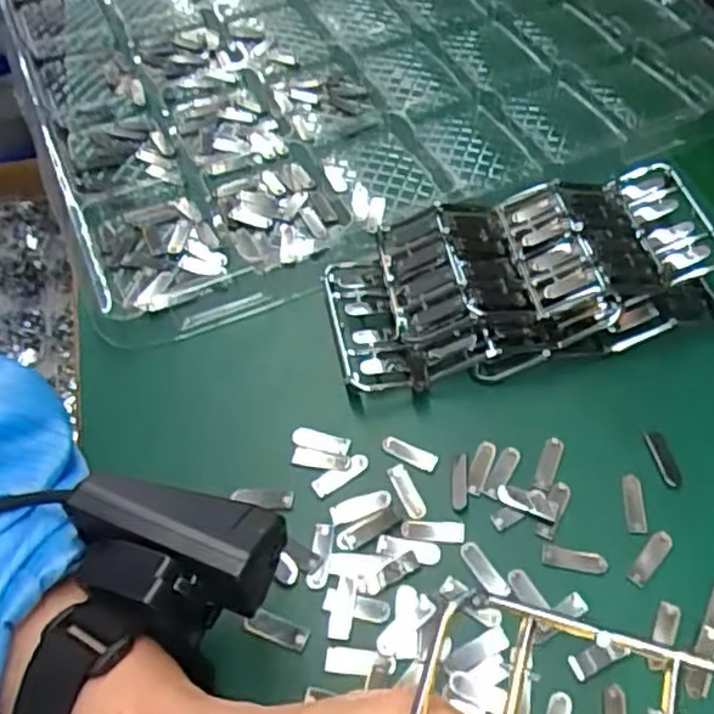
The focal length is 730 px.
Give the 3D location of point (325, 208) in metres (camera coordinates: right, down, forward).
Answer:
(-0.019, -0.093, 0.457)

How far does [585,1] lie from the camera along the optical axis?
0.58 metres

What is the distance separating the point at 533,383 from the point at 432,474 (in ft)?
0.24

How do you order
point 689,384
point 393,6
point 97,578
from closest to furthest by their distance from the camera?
point 97,578 → point 689,384 → point 393,6

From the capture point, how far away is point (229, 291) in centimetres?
42.7

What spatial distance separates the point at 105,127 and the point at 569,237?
1.075ft

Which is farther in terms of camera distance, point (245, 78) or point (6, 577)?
point (245, 78)

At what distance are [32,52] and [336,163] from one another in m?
0.26

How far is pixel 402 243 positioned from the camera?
1.361ft

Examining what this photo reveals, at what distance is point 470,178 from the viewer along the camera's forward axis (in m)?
0.47

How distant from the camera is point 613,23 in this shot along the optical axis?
56.1 centimetres

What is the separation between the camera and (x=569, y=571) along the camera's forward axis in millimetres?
322

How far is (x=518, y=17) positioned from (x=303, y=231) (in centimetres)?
30.3

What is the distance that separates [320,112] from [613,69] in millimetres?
233

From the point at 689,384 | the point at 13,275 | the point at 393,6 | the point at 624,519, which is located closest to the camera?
the point at 624,519

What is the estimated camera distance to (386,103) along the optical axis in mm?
517

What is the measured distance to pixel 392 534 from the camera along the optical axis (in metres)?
0.34

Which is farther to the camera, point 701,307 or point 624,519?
point 701,307

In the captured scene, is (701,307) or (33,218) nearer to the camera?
(701,307)

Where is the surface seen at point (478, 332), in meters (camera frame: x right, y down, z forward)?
(0.064, -0.013, 0.379)

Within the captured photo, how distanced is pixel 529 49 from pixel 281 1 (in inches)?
8.42

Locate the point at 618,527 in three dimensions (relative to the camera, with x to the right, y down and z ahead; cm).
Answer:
(12.0, 7.7, 33.1)

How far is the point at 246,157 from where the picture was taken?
0.49 meters
